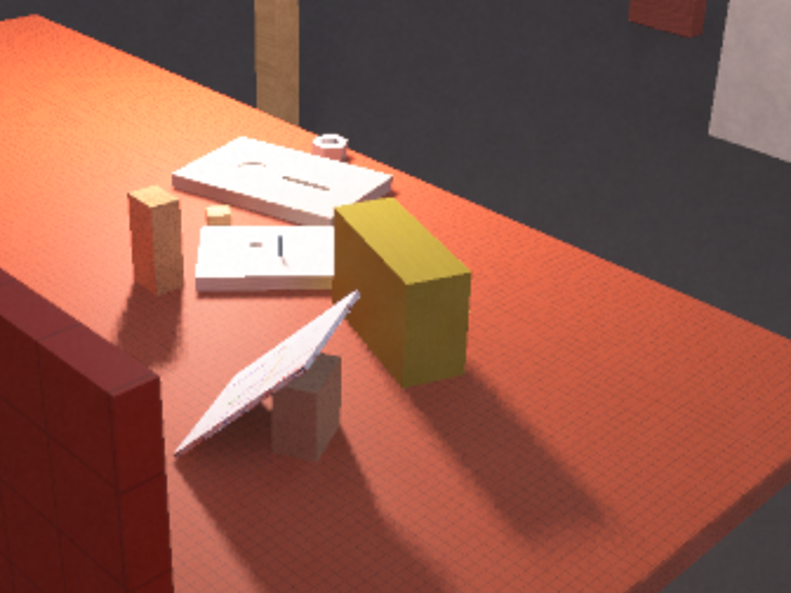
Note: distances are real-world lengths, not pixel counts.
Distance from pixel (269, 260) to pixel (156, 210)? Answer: 136 mm
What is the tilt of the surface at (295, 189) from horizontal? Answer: 1°
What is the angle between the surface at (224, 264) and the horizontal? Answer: 1°
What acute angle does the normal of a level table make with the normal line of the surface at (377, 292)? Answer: 90°
